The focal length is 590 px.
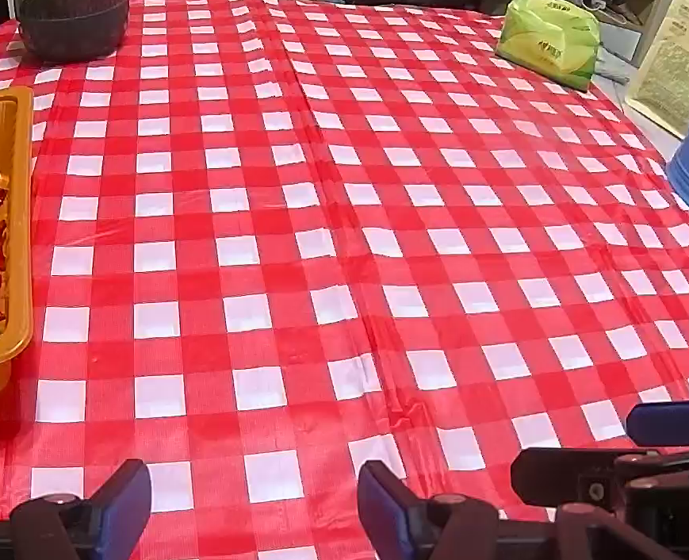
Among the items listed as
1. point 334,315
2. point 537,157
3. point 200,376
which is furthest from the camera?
point 537,157

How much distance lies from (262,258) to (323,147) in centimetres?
14.6

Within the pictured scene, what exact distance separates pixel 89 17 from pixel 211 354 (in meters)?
0.412

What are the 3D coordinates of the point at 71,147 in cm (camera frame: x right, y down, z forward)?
(-22.7, -11.7, 45.5)

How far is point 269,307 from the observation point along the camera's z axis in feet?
1.227

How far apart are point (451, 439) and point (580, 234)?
254 millimetres

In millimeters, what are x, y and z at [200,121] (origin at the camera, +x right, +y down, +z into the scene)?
(-127, -145, 511)

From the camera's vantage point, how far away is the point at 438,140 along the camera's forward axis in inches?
21.86

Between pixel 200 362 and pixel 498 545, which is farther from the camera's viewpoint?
pixel 200 362

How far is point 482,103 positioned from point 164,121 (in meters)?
0.346

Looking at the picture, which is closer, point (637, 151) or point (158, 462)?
point (158, 462)

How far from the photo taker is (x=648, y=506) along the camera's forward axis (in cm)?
11.8

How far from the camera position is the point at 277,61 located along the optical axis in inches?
24.02

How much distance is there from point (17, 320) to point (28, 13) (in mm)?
432

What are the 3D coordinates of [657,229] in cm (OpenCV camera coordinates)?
(31.6, -5.5, 53.3)

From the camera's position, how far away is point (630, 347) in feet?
1.347

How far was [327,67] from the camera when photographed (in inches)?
24.73

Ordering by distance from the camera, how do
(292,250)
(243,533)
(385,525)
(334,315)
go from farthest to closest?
(292,250)
(334,315)
(243,533)
(385,525)

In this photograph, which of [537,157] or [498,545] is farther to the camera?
[537,157]

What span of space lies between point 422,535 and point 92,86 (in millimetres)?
562

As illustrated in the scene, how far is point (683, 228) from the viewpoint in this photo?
54.2 centimetres

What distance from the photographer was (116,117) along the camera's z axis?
49.8 centimetres

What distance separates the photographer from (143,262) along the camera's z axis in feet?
1.254
